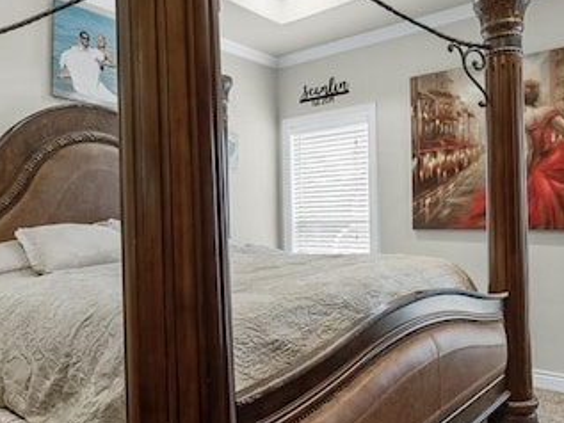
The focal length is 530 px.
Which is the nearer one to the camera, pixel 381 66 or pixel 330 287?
pixel 330 287

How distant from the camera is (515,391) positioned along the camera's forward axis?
7.55 ft

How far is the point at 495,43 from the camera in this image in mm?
2378

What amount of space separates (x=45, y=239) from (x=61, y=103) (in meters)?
1.22

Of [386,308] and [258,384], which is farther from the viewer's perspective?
[386,308]

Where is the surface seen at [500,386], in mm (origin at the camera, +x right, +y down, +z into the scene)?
(980, 784, 2237)

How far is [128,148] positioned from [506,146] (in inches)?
77.1

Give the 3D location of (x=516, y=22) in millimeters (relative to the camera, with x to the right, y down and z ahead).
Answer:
(1066, -851, 2356)

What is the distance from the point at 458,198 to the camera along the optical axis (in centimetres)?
373

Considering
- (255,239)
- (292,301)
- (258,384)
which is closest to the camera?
(258,384)

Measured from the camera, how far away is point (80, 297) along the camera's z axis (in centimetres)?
154

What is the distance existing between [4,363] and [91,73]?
7.74 feet

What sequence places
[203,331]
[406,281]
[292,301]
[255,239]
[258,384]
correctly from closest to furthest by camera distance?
[203,331], [258,384], [292,301], [406,281], [255,239]

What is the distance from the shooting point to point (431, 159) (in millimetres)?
3874

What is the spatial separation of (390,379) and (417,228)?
2.62 m

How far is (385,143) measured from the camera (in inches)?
164

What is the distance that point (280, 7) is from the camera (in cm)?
404

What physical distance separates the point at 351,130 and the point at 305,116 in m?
0.52

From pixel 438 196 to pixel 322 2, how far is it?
161 cm

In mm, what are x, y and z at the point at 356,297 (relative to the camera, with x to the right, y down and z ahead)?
(228, 261, 1557)

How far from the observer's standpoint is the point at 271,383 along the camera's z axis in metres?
1.17

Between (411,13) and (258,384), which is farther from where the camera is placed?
(411,13)

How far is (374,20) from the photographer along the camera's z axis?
159 inches
